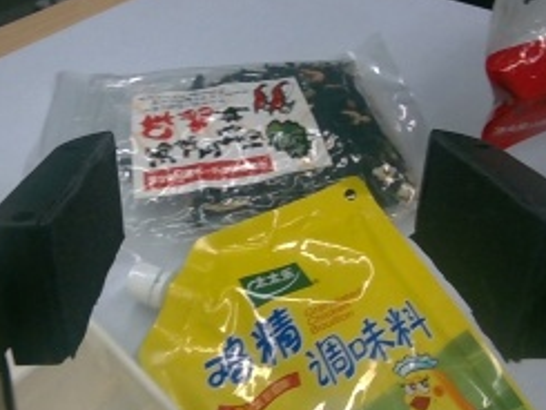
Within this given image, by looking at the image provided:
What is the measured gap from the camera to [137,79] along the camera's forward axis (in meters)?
0.364

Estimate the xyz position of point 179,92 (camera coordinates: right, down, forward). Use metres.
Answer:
(-0.069, -0.082, 0.347)

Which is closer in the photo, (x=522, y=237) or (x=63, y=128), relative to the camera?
(x=522, y=237)

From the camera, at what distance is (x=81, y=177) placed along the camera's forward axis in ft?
0.277

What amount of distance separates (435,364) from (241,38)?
33.8cm

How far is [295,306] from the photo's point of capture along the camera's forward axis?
0.234 m

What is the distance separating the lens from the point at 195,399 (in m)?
0.211

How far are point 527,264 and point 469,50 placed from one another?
0.424 metres

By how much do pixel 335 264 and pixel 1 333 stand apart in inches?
7.80

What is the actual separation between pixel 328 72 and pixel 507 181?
0.993 feet

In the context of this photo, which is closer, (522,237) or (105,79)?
(522,237)

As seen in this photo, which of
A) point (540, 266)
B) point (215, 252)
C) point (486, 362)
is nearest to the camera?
point (540, 266)

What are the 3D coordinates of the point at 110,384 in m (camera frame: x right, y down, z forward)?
(-0.071, 0.078, 0.208)

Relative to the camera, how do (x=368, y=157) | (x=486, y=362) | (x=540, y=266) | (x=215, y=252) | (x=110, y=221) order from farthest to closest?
1. (x=368, y=157)
2. (x=215, y=252)
3. (x=486, y=362)
4. (x=110, y=221)
5. (x=540, y=266)

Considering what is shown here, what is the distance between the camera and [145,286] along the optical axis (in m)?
0.240

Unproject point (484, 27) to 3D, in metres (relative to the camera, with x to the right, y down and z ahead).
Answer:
(0.206, -0.173, 0.478)

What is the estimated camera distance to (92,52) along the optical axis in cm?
42.5

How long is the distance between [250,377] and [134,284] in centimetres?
7.4

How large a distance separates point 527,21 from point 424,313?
0.164 metres

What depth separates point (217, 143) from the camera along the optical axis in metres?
0.307

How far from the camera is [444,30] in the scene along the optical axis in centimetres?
47.1

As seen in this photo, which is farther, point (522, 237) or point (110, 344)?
point (110, 344)

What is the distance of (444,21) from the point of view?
48.4 centimetres
